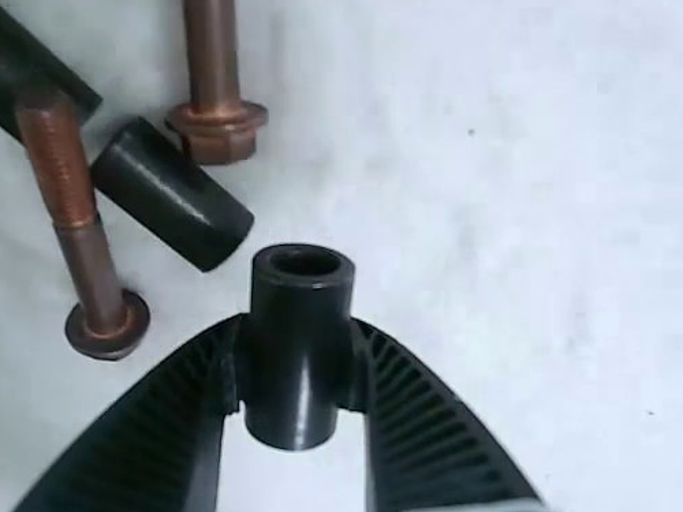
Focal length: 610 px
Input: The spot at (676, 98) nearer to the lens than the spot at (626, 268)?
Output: Yes
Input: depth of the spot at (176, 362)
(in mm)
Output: From the look of it, the spot at (176, 362) is 115 mm from the camera.
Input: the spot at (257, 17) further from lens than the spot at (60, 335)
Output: No
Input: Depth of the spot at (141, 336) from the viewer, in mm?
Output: The distance from the camera to the spot at (141, 336) is 152 mm.
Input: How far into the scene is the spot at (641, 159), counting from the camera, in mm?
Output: From the look of it, the spot at (641, 159) is 142 mm from the camera.
